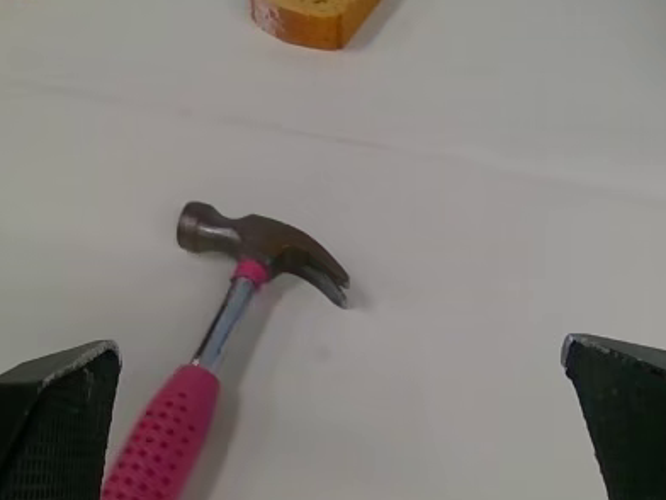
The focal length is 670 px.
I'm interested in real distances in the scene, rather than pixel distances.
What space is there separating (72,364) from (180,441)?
0.121 meters

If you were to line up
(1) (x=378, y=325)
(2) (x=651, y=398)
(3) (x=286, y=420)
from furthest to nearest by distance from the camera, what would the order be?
(1) (x=378, y=325) > (3) (x=286, y=420) > (2) (x=651, y=398)

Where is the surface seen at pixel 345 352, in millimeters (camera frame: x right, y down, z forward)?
(4, 37, 239)

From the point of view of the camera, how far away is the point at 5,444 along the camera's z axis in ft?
0.201

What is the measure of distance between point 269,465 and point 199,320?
0.216ft

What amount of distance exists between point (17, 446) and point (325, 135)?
0.964 ft

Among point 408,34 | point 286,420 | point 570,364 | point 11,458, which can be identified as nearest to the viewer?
point 11,458

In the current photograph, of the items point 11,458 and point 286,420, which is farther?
point 286,420

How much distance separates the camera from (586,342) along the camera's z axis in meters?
0.100

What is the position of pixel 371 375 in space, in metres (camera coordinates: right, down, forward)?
(0.013, 0.044, 0.232)

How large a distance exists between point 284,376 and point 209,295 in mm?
49

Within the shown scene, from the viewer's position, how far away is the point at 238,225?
26.9cm

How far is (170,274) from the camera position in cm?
26.2

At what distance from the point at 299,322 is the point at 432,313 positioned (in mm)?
51

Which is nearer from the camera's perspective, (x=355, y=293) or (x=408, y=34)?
(x=355, y=293)

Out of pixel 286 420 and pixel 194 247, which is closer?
pixel 286 420

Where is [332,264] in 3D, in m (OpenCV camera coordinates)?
(-0.001, 0.006, 0.256)

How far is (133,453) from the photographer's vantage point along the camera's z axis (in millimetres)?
189

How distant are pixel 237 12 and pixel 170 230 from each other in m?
0.219

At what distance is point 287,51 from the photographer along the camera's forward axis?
0.408m

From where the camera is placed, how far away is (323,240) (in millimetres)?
283

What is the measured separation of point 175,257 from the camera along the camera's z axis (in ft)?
0.884

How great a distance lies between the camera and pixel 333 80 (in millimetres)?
385
